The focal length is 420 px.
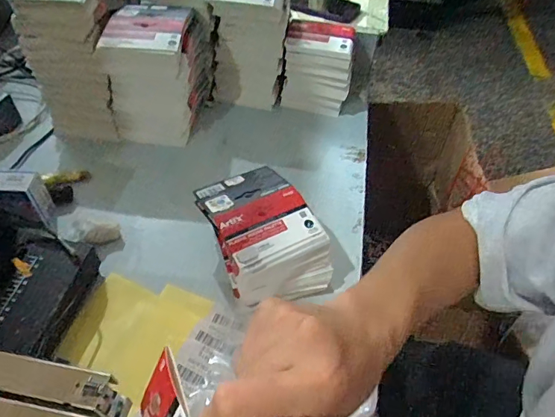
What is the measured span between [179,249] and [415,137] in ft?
2.36

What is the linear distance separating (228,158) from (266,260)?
24.5 cm

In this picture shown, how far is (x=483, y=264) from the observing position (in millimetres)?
328

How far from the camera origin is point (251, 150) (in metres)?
0.63

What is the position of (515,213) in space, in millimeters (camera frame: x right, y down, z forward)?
(177, 4, 313)

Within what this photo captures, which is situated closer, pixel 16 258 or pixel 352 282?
pixel 16 258

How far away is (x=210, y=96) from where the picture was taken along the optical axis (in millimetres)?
708

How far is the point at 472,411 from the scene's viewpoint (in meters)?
0.39

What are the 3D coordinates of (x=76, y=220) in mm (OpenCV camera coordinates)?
(-246, 15, 515)

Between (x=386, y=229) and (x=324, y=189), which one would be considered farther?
(x=386, y=229)

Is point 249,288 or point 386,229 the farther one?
point 386,229

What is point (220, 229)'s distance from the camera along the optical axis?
0.44 m

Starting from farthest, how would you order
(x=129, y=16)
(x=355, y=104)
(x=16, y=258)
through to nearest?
1. (x=355, y=104)
2. (x=129, y=16)
3. (x=16, y=258)

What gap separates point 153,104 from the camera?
0.59m

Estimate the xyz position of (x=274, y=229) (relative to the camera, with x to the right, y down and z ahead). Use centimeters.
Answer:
(-0.4, 2.2, 44.4)

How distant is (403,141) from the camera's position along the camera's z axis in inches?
40.80

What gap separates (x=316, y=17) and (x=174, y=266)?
51.3 centimetres

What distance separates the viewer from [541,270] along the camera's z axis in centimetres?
29.5

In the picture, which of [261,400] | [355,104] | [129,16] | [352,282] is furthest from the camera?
[355,104]

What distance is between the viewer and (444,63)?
0.89 m

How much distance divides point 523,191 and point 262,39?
44.8cm

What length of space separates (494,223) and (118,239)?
16.16 inches

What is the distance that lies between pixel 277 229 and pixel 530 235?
9.13 inches
